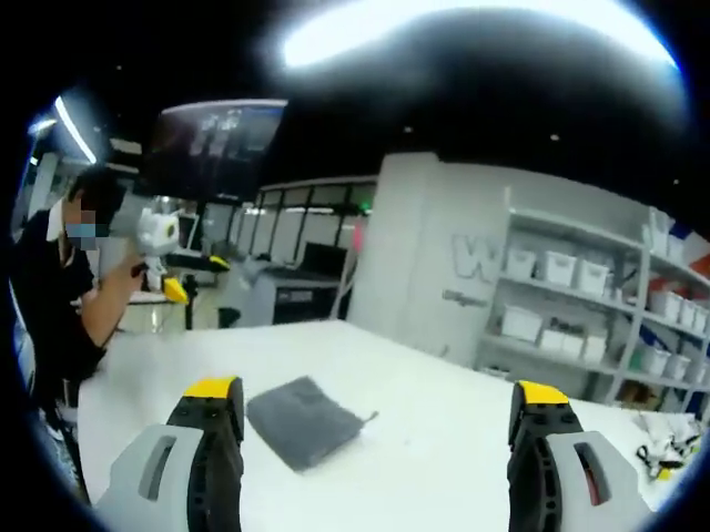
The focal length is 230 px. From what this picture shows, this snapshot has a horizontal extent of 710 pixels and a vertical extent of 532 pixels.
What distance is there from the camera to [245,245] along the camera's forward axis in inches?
211.69

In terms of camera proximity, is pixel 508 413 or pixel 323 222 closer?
pixel 508 413

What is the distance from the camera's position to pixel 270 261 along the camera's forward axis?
2706mm

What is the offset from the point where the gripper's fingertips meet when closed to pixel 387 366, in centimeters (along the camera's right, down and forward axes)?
(5.5, 26.5, 67.0)

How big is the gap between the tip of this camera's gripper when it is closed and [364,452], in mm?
363

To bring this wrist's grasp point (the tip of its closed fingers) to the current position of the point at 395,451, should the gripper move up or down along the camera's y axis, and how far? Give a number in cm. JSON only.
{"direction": "down", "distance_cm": 29.2}

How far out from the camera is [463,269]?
2508mm

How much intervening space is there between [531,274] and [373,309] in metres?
1.85

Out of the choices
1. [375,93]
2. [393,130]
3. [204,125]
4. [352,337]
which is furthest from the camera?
[393,130]

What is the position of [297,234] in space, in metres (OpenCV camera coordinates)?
(-1.421, -0.845, 4.498)

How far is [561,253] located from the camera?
187.2cm

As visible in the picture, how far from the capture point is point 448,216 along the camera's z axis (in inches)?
102.90

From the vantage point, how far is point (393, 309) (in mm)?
2774

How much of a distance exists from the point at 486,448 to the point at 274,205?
5.56m

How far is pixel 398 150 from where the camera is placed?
2818 mm

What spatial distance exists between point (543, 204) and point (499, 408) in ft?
8.06

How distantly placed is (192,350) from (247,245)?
18.182ft

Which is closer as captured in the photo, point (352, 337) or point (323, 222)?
point (352, 337)

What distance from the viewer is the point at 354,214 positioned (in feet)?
12.72

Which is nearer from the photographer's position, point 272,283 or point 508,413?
point 508,413

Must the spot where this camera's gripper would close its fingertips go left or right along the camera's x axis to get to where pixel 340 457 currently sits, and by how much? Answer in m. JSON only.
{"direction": "left", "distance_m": 0.064}

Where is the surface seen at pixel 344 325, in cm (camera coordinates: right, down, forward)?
(-12.7, 25.0, 118.8)

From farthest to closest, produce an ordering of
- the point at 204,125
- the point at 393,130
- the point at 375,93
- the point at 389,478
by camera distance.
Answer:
the point at 393,130 > the point at 375,93 > the point at 204,125 > the point at 389,478

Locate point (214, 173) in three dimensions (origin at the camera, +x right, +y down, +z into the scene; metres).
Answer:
(-0.459, -0.307, 0.539)

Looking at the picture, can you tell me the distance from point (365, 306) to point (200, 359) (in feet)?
8.12

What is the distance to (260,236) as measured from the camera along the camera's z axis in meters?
5.09

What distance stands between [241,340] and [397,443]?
0.58 m
